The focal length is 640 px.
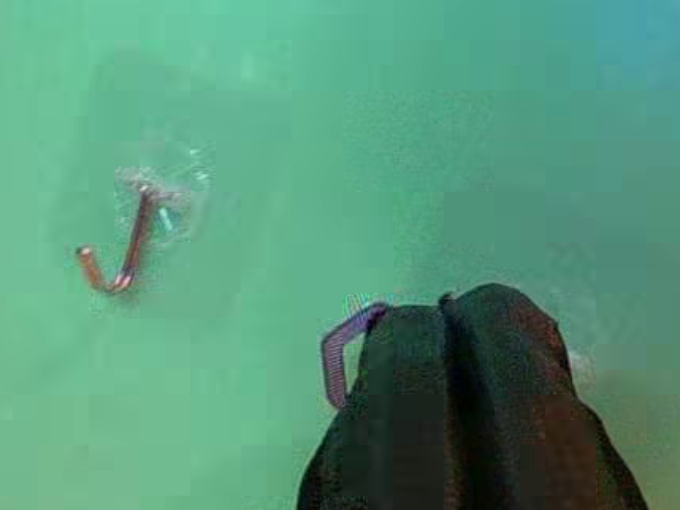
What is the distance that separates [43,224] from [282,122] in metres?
0.067

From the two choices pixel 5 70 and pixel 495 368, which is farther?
pixel 5 70

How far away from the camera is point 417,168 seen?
128mm

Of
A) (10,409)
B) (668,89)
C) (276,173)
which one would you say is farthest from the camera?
(10,409)

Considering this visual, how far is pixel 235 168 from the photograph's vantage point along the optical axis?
14.3cm

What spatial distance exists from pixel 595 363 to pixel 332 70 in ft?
0.257

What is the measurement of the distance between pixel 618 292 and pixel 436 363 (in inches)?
2.18

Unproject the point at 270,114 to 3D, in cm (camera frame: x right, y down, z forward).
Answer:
(-1.5, -3.0, 14.0)

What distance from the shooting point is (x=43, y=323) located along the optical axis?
0.164m

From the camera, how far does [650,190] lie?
0.364 ft

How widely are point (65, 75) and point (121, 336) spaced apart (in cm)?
6.3

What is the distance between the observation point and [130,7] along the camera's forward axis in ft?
0.492

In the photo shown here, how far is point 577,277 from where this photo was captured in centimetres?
11.6

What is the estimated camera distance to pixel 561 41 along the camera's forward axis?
11.6cm

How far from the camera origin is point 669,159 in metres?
0.110

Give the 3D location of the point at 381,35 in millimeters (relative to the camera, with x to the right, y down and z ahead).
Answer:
(8, -44, 130)

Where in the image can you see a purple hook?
(333, 361)

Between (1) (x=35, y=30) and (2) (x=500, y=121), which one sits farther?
(1) (x=35, y=30)
